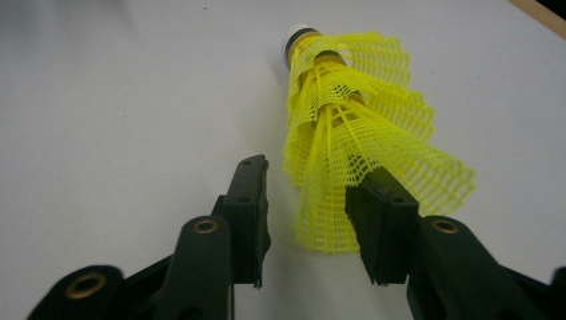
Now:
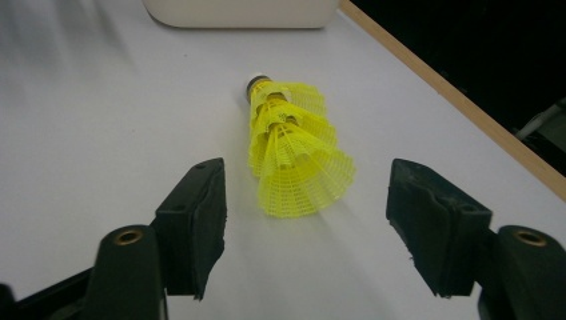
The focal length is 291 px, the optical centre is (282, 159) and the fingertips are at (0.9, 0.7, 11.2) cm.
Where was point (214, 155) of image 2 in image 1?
[245, 152]
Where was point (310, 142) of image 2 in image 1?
[387, 133]
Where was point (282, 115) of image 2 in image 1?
[339, 88]
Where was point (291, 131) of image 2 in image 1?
[355, 115]
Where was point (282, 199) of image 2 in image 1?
[334, 222]
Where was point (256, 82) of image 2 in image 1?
[300, 37]
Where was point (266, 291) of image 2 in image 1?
out of view
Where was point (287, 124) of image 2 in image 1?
[348, 104]
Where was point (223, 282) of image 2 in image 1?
out of view
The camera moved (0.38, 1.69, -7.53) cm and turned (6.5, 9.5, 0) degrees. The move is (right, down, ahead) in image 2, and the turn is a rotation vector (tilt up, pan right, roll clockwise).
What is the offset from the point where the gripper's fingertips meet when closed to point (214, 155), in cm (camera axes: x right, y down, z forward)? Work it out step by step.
Same point in image 1: (245, 152)
Lens distortion: small
Corrected for the turn = (245, 152) rotated by (-6.5, -9.5, 0) degrees = (194, 186)
Disparity in y = 186 - 155 = 31 px
Pixels from centre = 186 - 159 = 27 px
Depth = (focal length × move down - pixels from centre × move ahead) / disparity = (291 × 1.69 - 27 × (-7.53)) / 31 = (491.79 - (-203.31)) / 31 = 695.1 / 31 = 22.4 cm
Right of the camera = (x - centre x) × depth / focal length = (214 - 282) × 22.4 / 291 = -5.2 cm
Down from the camera = (y - centre y) × depth / focal length = (155 - 159) × 22.4 / 291 = -0.3 cm
From the fingertips = (right, down, depth) - fingertips = (-5.2, -0.3, 22.4) - (0.9, 0.7, 11.2) = (-6.1, -1.0, 11.2) cm
Between the fingers? no
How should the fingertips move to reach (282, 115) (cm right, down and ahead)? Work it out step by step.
Same point in image 1: (339, 88)
Lens distortion: small
Corrected for the turn = (339, 88) rotated by (-6.5, -9.5, 0) degrees = (289, 123)
Disparity in y = 123 - 115 = 8 px, too small to triangulate
Depth by eye ≈ 20.0 cm
Right of the camera = (x - centre x) × depth / focal length = (282 - 282) × 20.0 / 291 = 0.0 cm
Down from the camera = (y - centre y) × depth / focal length = (115 - 159) × 20.0 / 291 = -3.0 cm
From the fingertips = (right, down, depth) - fingertips = (0.0, -3.0, 20.0) - (0.9, 0.7, 11.2) = (-0.9, -3.7, 8.8) cm
Between the fingers? no
